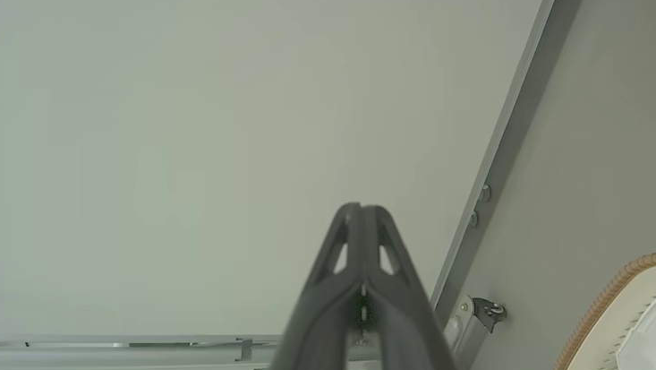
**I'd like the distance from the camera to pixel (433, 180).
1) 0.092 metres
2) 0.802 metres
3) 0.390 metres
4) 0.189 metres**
2

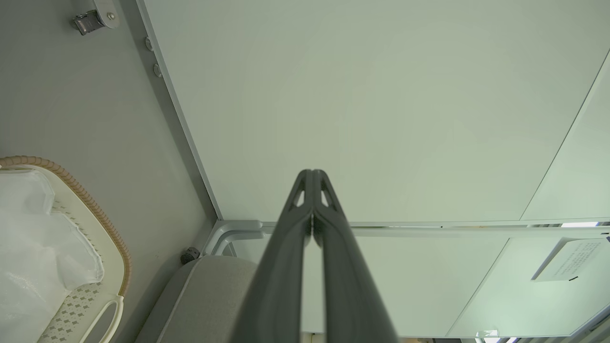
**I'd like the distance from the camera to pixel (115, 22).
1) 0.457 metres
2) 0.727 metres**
1

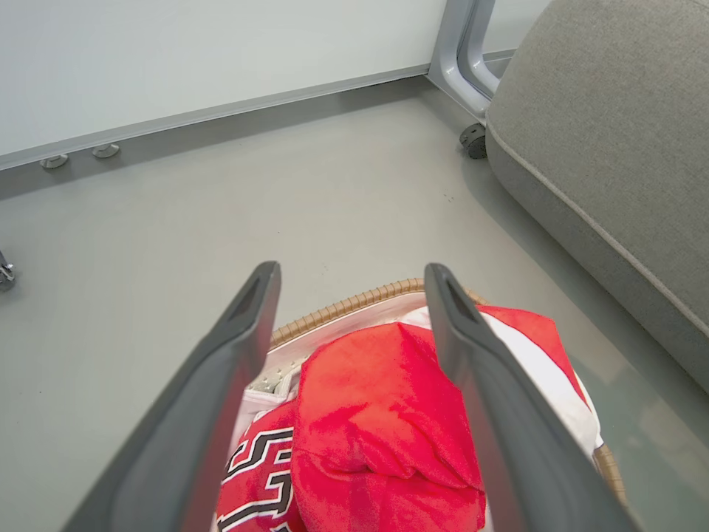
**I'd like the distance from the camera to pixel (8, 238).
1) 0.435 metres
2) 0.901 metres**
1

